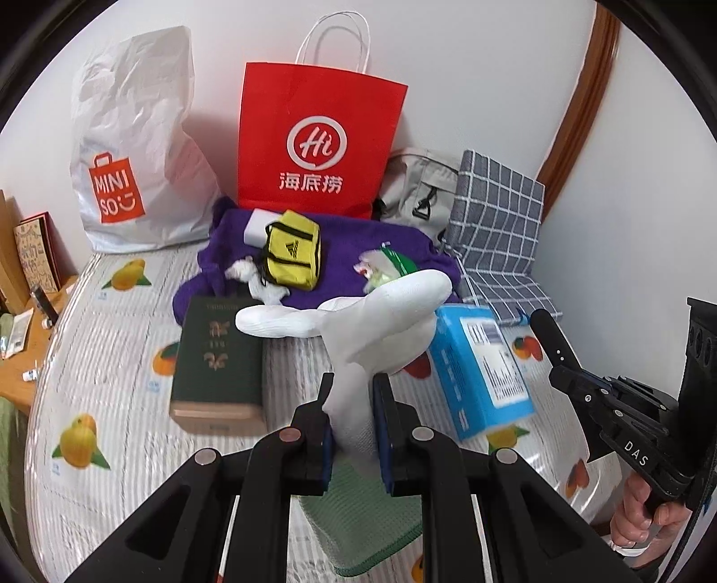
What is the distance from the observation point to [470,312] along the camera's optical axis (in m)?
0.324

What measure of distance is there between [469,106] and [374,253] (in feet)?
1.316

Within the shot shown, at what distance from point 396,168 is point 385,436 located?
1.545 ft

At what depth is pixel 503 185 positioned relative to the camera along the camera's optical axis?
0.411 m

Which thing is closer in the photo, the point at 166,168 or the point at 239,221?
the point at 166,168

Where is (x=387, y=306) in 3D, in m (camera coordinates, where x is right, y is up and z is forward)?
(0.014, 0.002, 0.113)

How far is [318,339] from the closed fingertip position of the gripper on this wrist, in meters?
0.192

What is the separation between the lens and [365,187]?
0.411 meters

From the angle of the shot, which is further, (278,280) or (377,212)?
(377,212)

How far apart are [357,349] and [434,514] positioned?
70mm

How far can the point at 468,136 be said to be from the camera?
1.551 feet

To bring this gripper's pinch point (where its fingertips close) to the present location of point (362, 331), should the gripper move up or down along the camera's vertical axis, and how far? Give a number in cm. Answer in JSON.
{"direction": "up", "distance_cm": 2.7}

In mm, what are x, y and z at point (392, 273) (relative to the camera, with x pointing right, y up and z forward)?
(51, 51, 365)

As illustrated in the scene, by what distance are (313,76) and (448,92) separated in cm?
29.9

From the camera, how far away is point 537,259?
2.131 ft

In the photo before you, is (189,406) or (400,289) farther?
(189,406)

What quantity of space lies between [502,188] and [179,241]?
54.8 cm

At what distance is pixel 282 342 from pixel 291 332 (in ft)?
0.565

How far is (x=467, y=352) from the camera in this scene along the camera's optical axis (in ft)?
0.928

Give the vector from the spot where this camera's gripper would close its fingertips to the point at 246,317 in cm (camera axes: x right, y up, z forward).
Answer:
(-5.7, 3.2, 0.9)

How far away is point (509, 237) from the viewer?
0.473 metres

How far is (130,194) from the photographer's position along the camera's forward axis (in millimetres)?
237

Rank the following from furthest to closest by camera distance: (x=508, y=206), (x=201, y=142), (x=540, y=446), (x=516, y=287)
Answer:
(x=516, y=287) > (x=508, y=206) > (x=201, y=142) > (x=540, y=446)

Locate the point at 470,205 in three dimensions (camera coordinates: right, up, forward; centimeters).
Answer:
(18.8, 17.2, 39.5)

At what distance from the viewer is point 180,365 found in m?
0.193

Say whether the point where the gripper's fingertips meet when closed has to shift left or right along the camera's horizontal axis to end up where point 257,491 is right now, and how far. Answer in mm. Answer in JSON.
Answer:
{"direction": "left", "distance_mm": 23}

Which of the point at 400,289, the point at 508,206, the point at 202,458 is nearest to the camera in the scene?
the point at 202,458
